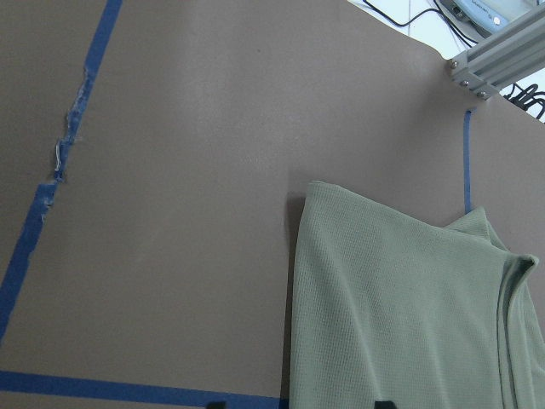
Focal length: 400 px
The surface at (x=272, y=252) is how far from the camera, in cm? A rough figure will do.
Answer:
Estimated at 31 cm.
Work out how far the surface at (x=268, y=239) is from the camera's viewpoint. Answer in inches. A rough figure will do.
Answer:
Looks like 12 in.
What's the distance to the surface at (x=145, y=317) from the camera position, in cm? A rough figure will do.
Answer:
Depth: 26 cm.
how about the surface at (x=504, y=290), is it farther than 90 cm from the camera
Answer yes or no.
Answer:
No
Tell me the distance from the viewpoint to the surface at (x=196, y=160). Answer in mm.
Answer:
300 mm, roughly.
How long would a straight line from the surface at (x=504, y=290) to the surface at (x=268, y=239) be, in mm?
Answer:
The distance is about 295 mm.
